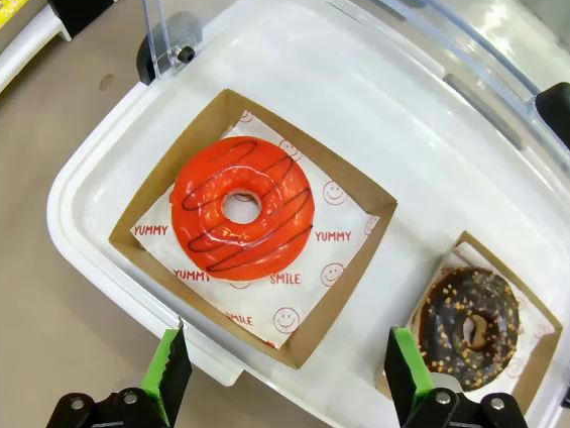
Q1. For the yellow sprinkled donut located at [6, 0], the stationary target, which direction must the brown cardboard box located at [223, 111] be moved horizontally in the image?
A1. left

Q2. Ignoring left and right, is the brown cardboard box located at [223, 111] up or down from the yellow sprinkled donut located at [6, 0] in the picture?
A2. down

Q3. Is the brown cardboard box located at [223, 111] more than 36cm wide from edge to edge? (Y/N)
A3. N

